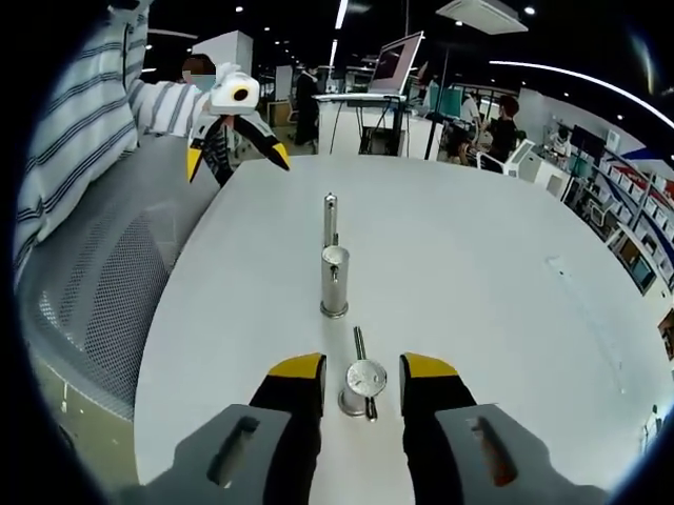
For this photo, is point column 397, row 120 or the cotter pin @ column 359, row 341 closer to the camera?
The cotter pin @ column 359, row 341.
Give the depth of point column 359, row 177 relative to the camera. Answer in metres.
Approximately 0.432 metres.
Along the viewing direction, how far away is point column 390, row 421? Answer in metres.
Approximately 0.125 metres.
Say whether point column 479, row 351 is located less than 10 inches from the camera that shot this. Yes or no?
Yes.
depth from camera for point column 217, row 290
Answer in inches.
Approximately 7.8 inches.
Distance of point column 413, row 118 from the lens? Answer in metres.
Approximately 1.660 metres.
